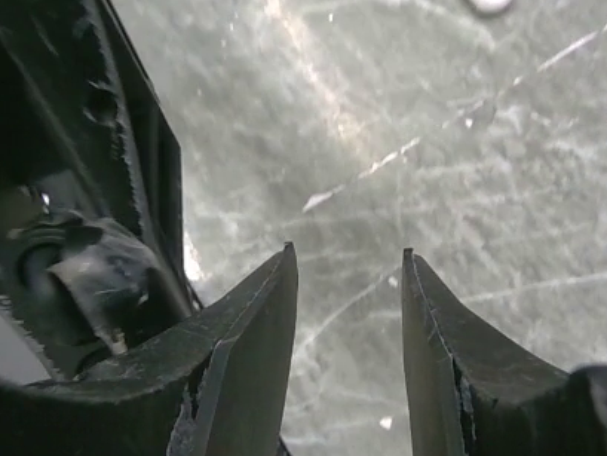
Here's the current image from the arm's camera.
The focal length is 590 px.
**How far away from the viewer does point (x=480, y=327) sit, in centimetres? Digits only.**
9.3

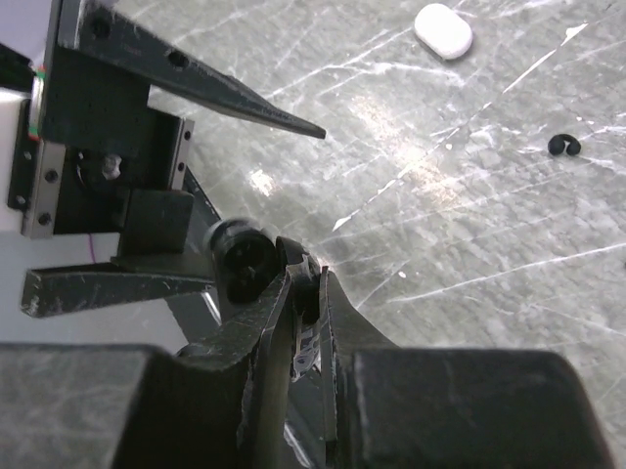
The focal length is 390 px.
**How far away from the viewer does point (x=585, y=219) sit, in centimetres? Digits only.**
35.4

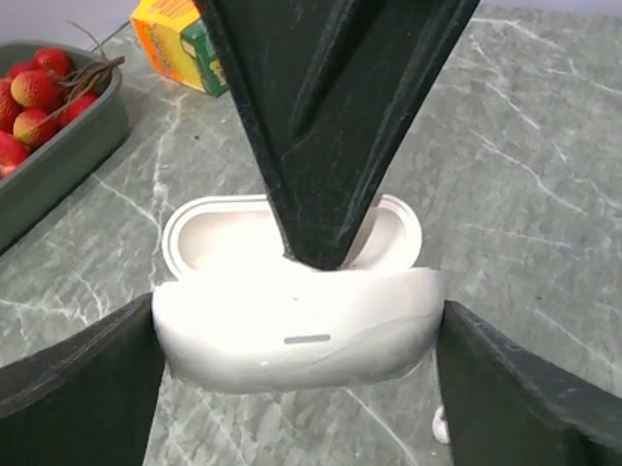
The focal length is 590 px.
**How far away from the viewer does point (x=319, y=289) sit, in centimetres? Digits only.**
12.8

